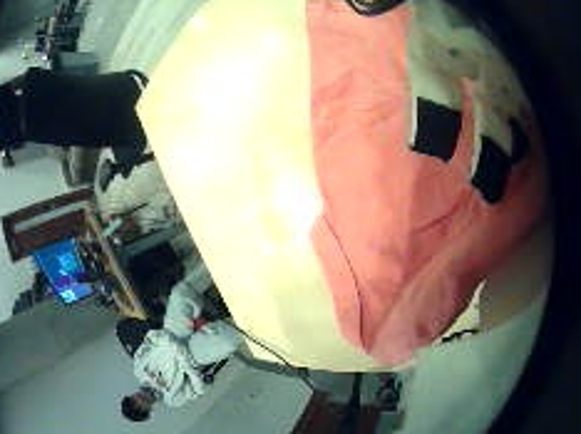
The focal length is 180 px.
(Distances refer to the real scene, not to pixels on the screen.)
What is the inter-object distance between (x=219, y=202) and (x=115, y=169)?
717mm

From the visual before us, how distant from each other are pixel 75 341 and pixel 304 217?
9.261 feet

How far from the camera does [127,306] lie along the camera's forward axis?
2.610 ft

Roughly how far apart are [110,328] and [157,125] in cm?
255.1

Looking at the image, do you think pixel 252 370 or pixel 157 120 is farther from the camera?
pixel 252 370

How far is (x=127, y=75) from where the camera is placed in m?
0.53

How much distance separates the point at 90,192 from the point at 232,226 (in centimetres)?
471.7

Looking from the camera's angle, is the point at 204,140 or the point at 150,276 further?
the point at 150,276

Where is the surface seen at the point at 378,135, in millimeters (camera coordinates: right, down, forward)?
(80, -69, 156)

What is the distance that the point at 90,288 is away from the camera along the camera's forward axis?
1015 mm

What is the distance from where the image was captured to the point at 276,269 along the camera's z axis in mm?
325

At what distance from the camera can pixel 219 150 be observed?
291 millimetres

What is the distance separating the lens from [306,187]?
0.27 m

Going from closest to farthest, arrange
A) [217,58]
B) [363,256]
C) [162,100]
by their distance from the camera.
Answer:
[363,256]
[217,58]
[162,100]

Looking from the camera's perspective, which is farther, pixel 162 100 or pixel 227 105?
pixel 162 100

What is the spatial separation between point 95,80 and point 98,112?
181 mm

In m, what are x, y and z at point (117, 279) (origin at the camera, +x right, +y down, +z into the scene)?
(-0.945, 0.361, 0.704)

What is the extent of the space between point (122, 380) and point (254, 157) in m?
2.37

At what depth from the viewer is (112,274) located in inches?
28.69

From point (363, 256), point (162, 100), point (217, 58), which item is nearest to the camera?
point (363, 256)

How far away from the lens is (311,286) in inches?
12.18

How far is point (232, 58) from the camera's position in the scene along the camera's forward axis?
0.753 feet

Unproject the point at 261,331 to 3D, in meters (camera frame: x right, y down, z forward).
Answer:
(-0.051, 0.271, 0.397)
